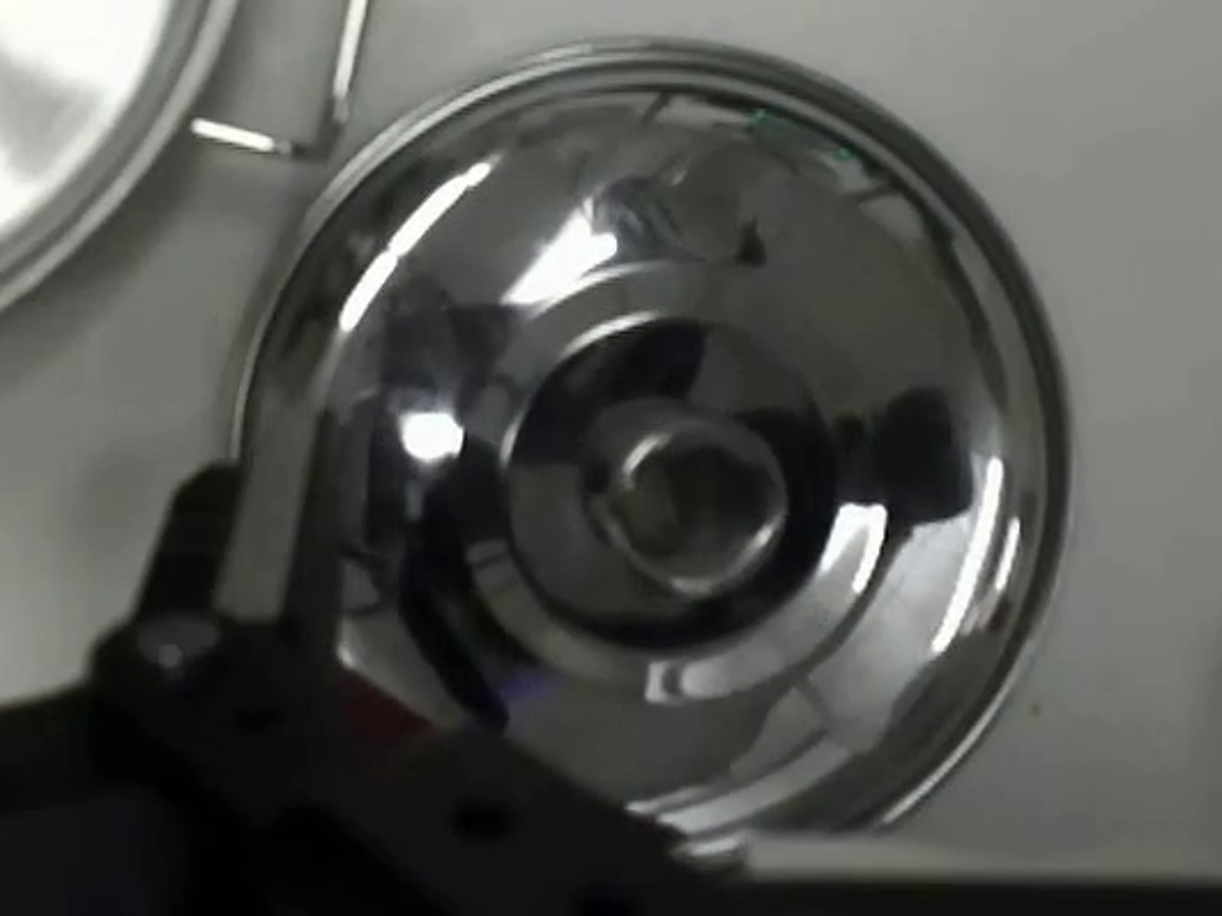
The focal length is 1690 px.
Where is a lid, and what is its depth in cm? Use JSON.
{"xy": [650, 410], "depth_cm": 18.5}
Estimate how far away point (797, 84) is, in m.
0.188
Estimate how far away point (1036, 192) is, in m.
0.193
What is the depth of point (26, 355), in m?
0.184
